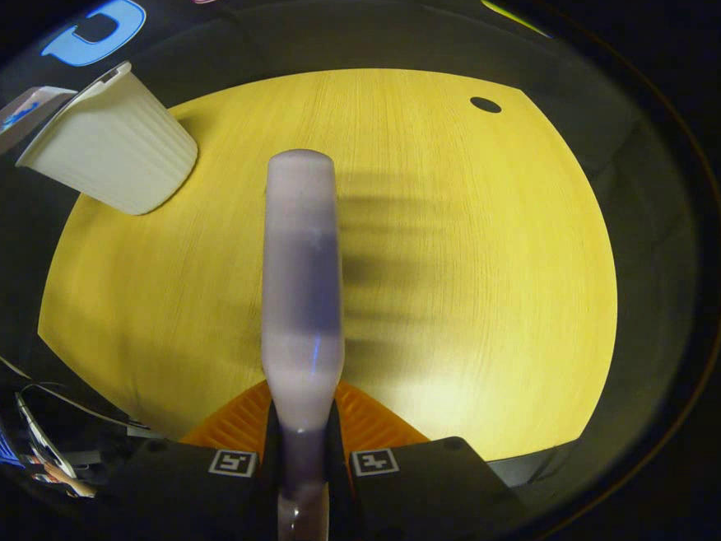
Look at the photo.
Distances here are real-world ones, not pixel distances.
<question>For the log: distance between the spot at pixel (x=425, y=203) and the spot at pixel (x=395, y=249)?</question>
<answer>Around 5.4 centimeters.</answer>
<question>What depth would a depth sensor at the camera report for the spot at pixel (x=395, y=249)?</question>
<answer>Around 19.9 centimeters.</answer>
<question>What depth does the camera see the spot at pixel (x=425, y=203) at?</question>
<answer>Around 20.9 centimeters.</answer>
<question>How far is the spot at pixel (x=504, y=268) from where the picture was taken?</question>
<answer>Around 19.2 centimeters.</answer>
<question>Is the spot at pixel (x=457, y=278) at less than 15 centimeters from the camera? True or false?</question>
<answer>False.</answer>
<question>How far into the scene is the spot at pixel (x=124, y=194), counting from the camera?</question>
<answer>Around 18.3 centimeters.</answer>
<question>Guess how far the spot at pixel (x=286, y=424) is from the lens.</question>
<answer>Around 8.7 centimeters.</answer>
